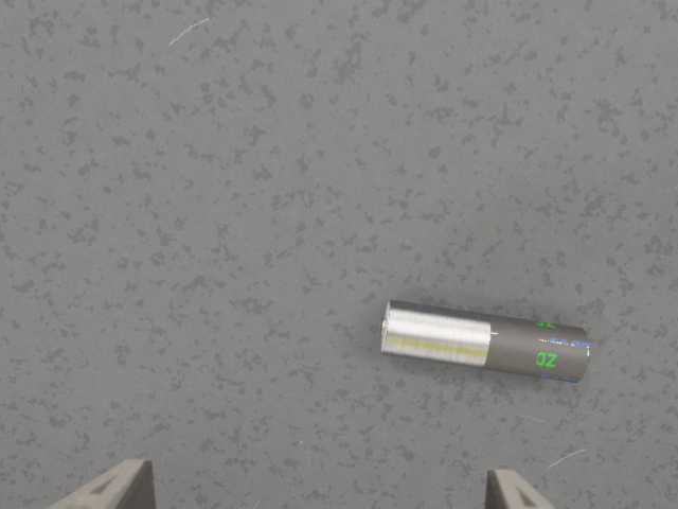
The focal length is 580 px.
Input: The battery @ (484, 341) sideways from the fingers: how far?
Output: Right by 44 millimeters.
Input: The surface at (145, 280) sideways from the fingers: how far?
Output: Left by 69 millimeters.
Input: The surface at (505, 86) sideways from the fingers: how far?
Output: Right by 50 millimeters.
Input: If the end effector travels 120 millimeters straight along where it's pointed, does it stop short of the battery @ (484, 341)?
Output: No.
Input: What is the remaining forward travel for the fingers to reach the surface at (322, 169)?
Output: 95 millimeters.
